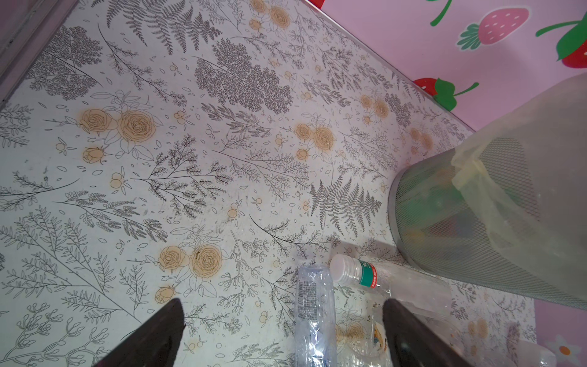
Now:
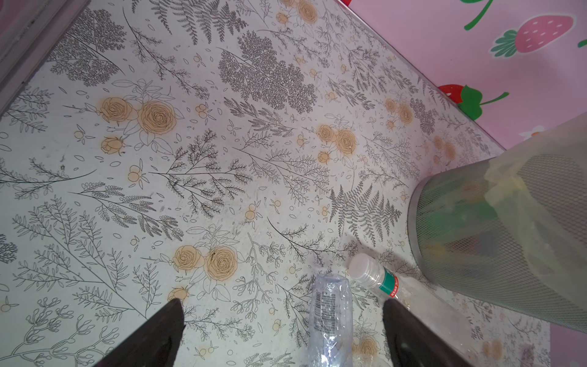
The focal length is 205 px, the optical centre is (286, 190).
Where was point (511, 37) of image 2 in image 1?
[474, 30]
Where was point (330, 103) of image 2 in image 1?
[306, 103]
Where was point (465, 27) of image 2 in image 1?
[431, 24]
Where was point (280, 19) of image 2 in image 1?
[253, 26]
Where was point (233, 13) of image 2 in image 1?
[206, 22]
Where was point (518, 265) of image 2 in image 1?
[484, 242]
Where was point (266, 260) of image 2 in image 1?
[250, 255]
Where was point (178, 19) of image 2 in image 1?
[153, 31]
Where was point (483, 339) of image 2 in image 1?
[468, 319]
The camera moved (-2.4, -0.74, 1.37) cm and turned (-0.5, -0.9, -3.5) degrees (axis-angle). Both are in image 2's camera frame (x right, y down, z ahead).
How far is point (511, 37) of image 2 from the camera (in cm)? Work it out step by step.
In image 1: (474, 30)
Lens distortion: small, but non-square pixels can throw off triangulation
Depth by eye: about 37.3 cm
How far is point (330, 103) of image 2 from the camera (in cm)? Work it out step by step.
In image 1: (306, 103)
Lens distortion: small
With the camera's turn undone = (306, 103) rotated by (0.5, 0.9, 3.5) degrees = (315, 102)
Shift in x = 315 - 330 = -15 px
Pixels from centre = 315 - 286 = 29 px
Depth = (focal length * move right - pixels from centre * move ahead) / shift = (205 * (-2.4) - 29 * 1.37) / (-15) = (-492 - 39.73) / (-15) = -531.73 / (-15) = 35.4 cm
